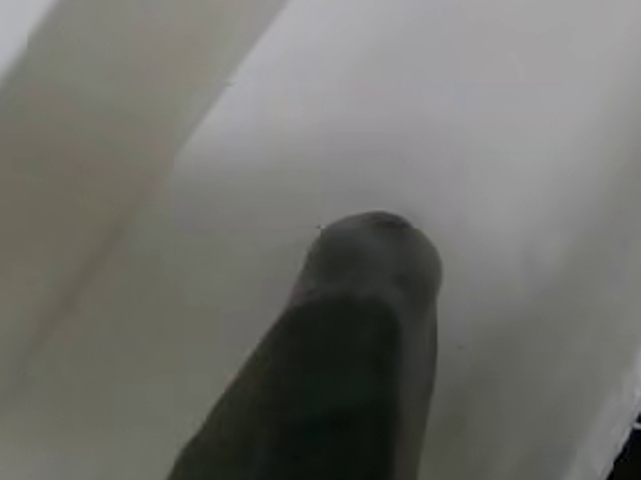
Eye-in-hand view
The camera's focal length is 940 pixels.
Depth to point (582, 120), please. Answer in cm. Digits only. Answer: 11.3
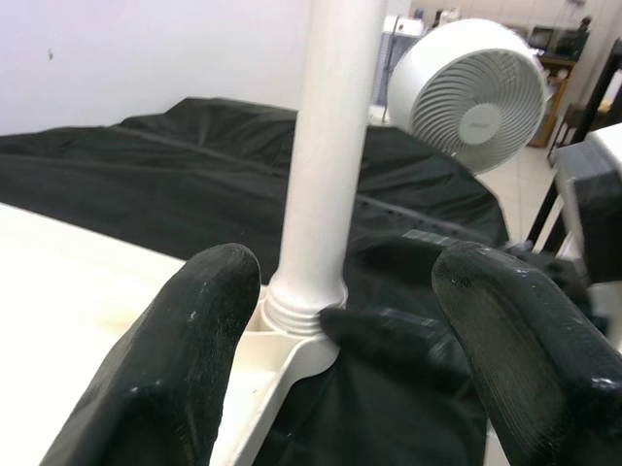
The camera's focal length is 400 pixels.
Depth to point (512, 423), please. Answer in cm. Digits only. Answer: 6.9
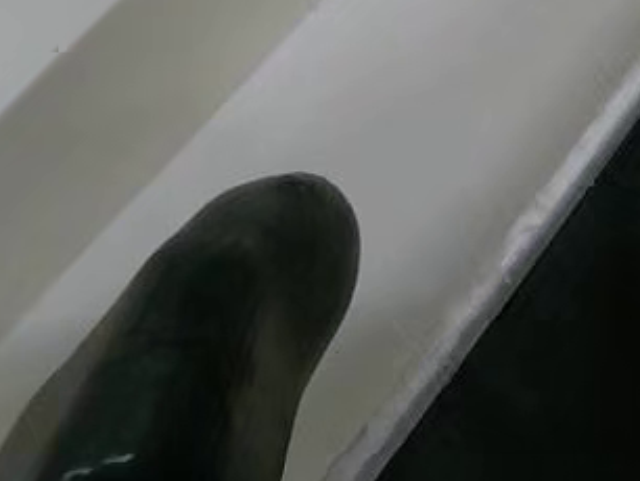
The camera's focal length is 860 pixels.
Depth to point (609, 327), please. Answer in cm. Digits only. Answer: 12.0
